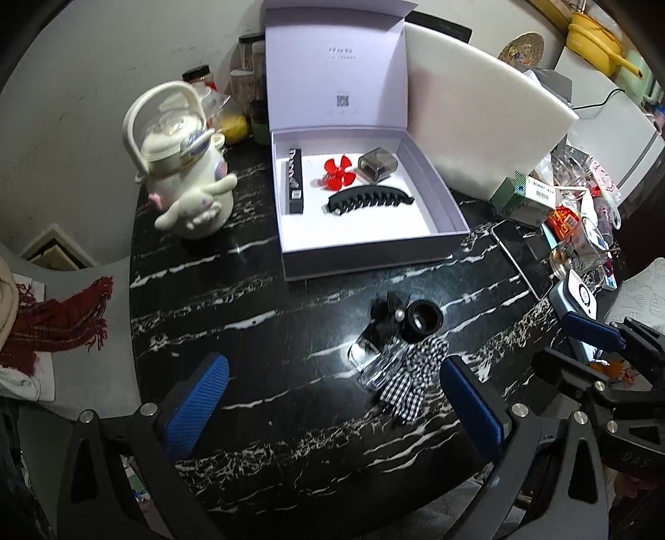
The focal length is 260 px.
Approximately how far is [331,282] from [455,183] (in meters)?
0.285

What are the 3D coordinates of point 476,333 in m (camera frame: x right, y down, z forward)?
(0.183, 0.066, 0.280)

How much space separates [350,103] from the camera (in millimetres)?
324

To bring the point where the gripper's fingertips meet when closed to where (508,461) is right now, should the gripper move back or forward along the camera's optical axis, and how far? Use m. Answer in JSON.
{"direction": "back", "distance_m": 0.088}

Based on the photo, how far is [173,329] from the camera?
0.828ft

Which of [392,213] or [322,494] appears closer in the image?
[322,494]

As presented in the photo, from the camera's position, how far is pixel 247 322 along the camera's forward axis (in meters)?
0.266

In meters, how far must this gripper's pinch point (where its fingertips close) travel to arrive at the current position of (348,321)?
0.147

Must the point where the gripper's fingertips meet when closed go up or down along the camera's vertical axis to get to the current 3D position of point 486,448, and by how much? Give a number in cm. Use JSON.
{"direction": "down", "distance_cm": 2.1}

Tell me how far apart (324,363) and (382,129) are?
360 millimetres

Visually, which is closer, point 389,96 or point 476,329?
point 476,329

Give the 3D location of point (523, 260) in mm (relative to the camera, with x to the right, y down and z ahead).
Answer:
(316, -34, 333)

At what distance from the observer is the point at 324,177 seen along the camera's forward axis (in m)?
0.365

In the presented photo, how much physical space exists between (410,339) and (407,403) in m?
0.070

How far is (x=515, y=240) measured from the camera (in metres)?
0.347

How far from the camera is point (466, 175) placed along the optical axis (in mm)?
359

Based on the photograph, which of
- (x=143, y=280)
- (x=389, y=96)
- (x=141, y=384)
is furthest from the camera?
(x=389, y=96)

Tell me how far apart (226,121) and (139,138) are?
0.705 feet

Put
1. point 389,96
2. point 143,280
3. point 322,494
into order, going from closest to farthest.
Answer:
point 322,494
point 143,280
point 389,96

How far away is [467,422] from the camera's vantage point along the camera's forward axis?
7.6 centimetres

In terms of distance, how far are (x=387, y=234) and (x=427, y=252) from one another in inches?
2.35

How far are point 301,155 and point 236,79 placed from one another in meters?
0.249

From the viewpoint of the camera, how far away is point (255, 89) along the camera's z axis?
0.333 meters

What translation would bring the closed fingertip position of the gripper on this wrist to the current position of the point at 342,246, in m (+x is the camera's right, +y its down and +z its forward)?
(0.011, -0.069, 0.122)

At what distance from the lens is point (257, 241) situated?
31.2 cm

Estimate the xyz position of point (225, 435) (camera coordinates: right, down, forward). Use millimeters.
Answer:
(-108, 158, 210)

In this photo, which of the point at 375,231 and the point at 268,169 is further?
the point at 268,169
